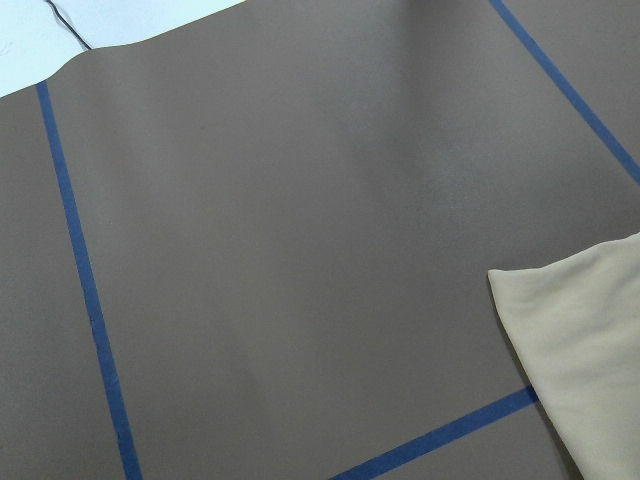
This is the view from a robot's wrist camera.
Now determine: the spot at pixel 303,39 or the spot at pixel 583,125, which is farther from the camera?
The spot at pixel 303,39.

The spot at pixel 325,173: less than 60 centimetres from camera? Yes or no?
Yes.

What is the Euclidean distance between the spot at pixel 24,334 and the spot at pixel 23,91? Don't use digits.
Twenty-three centimetres.

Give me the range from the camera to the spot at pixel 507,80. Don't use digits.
Thirty-eight centimetres.

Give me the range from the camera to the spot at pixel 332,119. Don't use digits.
Thirty-eight centimetres.

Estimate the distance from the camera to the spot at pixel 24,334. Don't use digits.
Thirty-three centimetres.

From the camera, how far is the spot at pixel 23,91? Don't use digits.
Forty-two centimetres.

